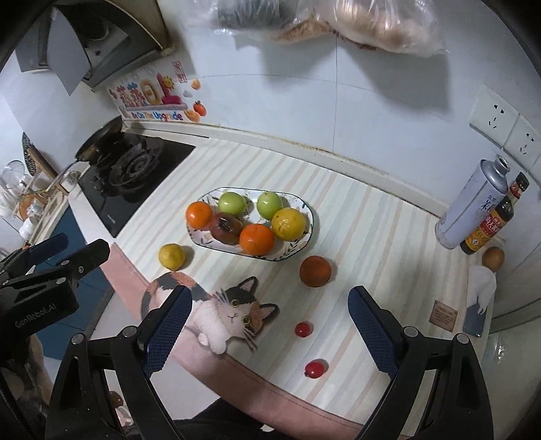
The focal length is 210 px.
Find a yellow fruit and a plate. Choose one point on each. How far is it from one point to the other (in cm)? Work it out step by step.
Yellow fruit: pixel (288, 222), depth ≈ 36.8 cm
Plate: pixel (284, 249), depth ≈ 40.0 cm
Offset across the image ≈ 5.2 cm
Depth offset = 40.0 − 36.8 = 3.2 cm
Distance = √(offset across the image² + depth offset²) = √(5.2² + 3.2²) = 6.1 cm
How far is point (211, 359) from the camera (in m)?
0.32
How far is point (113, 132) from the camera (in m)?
0.67
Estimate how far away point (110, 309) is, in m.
1.19
